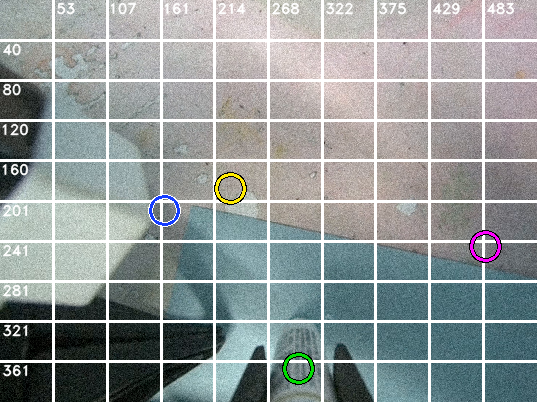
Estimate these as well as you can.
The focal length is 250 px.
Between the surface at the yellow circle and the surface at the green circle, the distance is 4.2 in.
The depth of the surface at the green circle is 3.0 in.
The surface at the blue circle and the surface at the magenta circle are 7.7 in apart.
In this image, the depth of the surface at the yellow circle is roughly 6.3 in.
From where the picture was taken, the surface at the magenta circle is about 5.1 in away.
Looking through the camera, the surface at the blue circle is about 6.5 in away.
